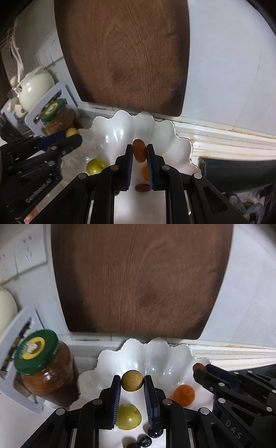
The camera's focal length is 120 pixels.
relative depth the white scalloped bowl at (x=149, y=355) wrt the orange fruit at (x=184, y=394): 0.065m
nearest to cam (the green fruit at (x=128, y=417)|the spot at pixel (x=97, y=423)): the spot at pixel (x=97, y=423)
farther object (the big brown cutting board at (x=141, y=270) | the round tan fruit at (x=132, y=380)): the big brown cutting board
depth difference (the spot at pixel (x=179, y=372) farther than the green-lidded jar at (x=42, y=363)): 0.144m
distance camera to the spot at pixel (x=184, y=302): 0.184m
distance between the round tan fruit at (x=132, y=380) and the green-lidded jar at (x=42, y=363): 0.112m
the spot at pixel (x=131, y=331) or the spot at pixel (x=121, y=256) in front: the spot at pixel (x=121, y=256)
